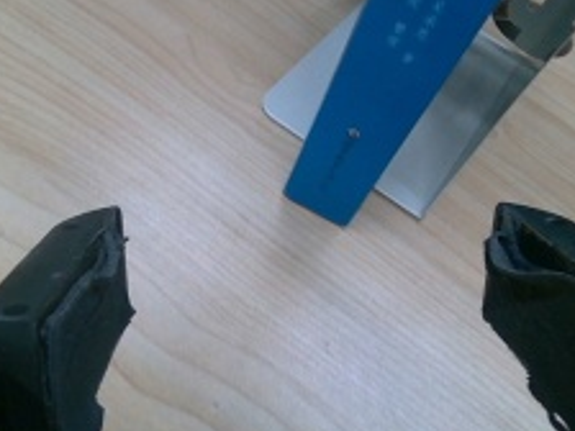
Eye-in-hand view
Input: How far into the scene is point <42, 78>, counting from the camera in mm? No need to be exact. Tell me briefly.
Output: Estimated at 218 millimetres.
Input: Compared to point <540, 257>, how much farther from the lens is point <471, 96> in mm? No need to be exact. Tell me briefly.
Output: It's 186 millimetres farther away.
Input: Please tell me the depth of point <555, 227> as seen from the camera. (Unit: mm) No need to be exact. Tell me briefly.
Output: 90 millimetres or so.
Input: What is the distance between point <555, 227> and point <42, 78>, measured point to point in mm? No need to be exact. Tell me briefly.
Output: ~199 millimetres
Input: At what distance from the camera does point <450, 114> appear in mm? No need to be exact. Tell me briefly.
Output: I'd say 262 millimetres.
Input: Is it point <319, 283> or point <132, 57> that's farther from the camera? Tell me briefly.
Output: Point <132, 57> lies farther out.
